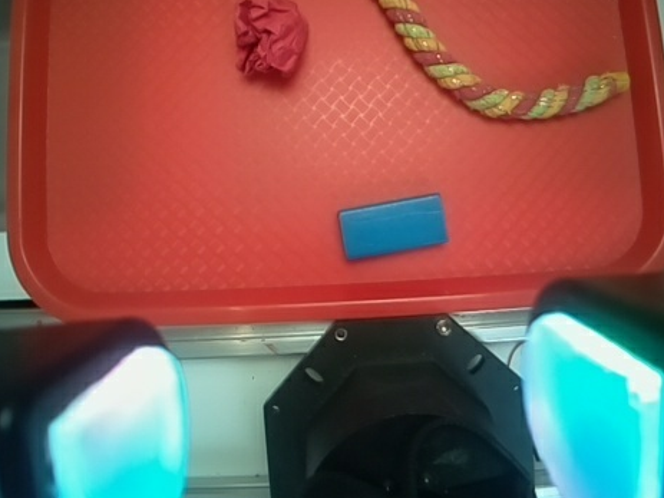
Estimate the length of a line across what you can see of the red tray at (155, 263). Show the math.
True size ≈ 40.7 cm
Edge pixels: (10, 99), (663, 62)
Size in pixels = √((663 − 10)² + (99 − 62)²) = 654 px
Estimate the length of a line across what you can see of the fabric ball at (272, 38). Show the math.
True size ≈ 4.0 cm
Edge pixels: (235, 38), (307, 38)
Size in pixels = 307 − 235 = 72 px
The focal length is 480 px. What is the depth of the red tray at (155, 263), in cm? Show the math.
Distance from the camera = focal length × true size ÷ size in pixels = 480 × 40.7 ÷ 654 = 29.9 cm
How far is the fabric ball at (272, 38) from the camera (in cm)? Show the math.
Distance from the camera = focal length × true size ÷ size in pixels = 480 × 4.0 ÷ 72 = 26.7 cm
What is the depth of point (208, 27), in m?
0.295
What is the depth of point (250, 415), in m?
0.284
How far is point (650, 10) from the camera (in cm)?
28.9
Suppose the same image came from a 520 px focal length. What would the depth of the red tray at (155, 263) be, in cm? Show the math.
Distance from the camera = focal length × true size ÷ size in pixels = 520 × 40.7 ÷ 654 = 32.4 cm
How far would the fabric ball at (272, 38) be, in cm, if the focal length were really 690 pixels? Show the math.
Distance from the camera = focal length × true size ÷ size in pixels = 690 × 4.0 ÷ 72 = 38.3 cm
